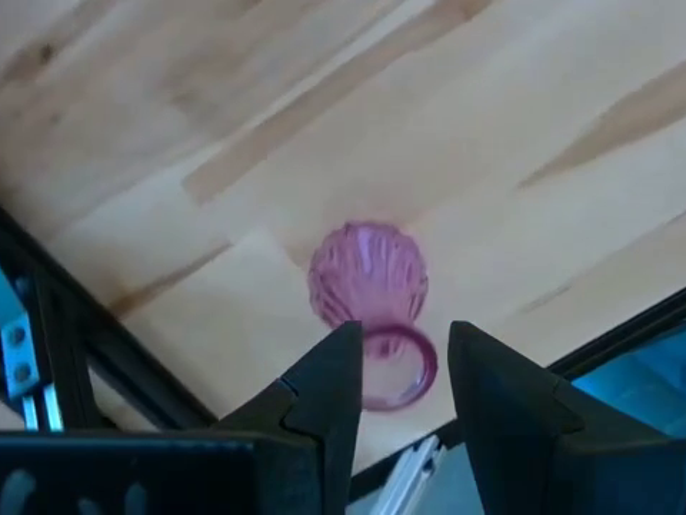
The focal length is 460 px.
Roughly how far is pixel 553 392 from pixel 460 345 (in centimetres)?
2.7

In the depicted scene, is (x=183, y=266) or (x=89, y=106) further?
(x=183, y=266)

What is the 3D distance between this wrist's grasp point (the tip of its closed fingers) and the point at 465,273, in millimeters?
175

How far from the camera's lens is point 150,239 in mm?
258

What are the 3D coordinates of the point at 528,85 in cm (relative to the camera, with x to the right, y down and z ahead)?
(9.6, -8.9, 23.5)

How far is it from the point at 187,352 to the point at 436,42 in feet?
0.734

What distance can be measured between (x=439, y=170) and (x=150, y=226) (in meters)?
0.159

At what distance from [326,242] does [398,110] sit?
80mm

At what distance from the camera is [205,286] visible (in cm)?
27.0

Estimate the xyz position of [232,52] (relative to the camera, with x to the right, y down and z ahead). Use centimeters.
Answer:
(-5.3, -9.8, 22.5)

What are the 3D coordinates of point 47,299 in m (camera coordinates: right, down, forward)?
(-0.149, 0.021, 0.242)

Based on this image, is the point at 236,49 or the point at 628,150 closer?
the point at 236,49

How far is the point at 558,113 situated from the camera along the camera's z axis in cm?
24.1

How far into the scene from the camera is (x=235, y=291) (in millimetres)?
272

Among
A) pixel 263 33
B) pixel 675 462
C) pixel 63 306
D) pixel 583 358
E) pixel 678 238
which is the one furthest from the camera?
pixel 583 358

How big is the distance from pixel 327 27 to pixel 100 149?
128 millimetres

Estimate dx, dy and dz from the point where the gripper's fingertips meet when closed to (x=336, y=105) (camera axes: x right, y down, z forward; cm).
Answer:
(-2.0, -9.7, 12.7)

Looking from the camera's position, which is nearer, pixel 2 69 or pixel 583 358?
pixel 2 69

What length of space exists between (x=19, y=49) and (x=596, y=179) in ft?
0.983

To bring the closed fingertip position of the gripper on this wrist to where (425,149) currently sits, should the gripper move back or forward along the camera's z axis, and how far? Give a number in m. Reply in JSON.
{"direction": "forward", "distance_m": 0.137}

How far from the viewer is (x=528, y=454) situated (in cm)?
6.6

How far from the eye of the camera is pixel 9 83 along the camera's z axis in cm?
22.7

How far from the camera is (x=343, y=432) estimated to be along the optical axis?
0.245 feet

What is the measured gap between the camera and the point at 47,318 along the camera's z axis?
0.234m

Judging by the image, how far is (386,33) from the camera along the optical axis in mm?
224

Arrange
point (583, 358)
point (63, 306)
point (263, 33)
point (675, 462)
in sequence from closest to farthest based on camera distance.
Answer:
point (675, 462) < point (263, 33) < point (63, 306) < point (583, 358)

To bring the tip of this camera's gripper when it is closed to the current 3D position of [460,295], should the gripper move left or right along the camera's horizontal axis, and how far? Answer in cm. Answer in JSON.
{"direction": "right", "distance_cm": 5.6}
